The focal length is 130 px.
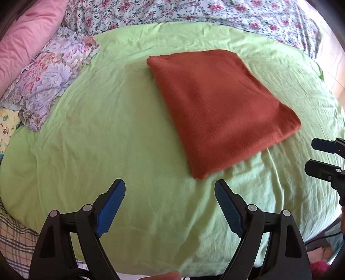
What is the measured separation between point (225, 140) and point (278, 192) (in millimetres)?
129

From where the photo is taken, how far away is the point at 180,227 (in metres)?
0.146

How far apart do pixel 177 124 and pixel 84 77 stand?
38.9cm

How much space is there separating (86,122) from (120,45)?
35.5cm

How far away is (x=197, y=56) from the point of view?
0.852 ft

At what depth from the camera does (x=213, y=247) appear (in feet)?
0.419

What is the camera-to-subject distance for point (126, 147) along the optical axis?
0.674 ft

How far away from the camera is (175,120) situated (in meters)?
0.196

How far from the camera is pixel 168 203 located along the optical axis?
6.38 inches

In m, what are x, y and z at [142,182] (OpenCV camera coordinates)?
(-0.039, 0.054, 0.178)

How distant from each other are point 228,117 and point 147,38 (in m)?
0.414

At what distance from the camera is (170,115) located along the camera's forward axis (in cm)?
22.6

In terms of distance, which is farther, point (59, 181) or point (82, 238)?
point (59, 181)

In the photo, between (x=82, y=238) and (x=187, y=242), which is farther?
(x=187, y=242)

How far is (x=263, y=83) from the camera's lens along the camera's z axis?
0.255 m

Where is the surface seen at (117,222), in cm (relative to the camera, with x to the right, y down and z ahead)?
(-7.4, 11.0, 15.3)

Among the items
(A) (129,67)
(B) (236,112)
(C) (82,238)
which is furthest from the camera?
(A) (129,67)
